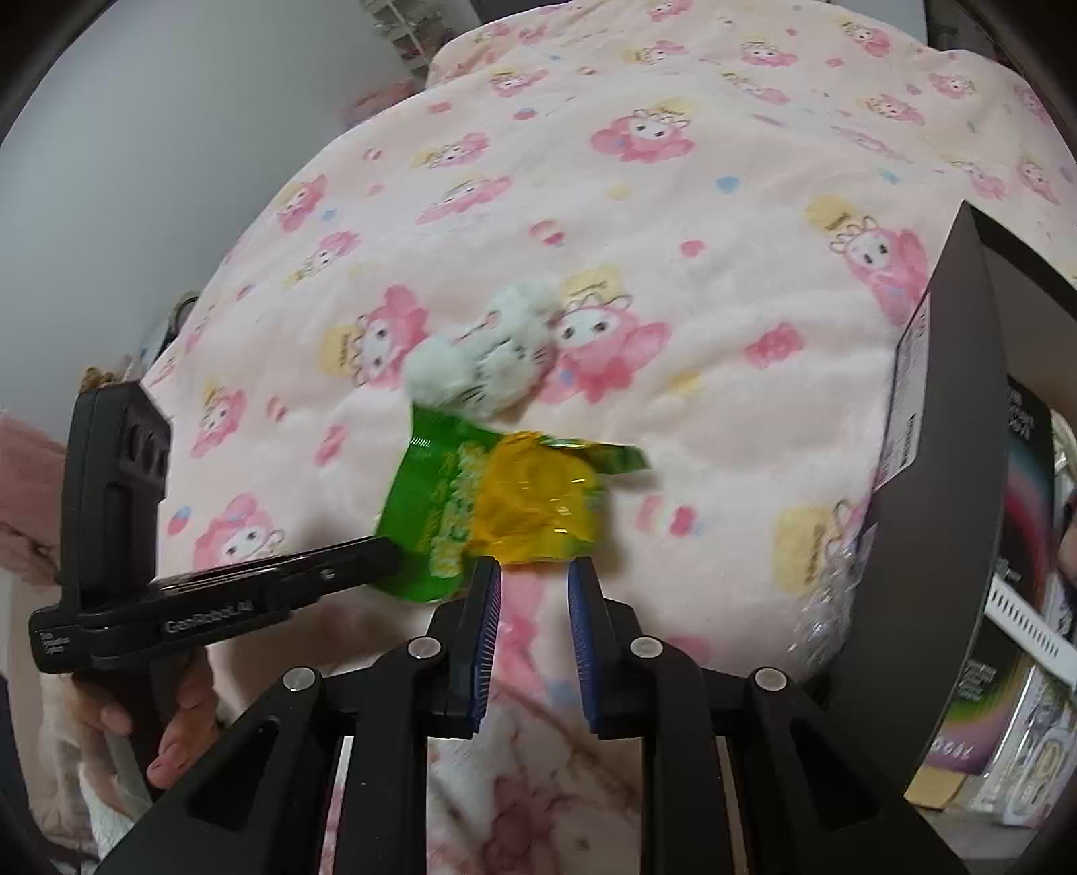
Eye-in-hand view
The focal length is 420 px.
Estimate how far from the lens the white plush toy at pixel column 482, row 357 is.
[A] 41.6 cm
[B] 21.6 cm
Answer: B
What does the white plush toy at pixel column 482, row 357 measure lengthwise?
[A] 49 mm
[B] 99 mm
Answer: B
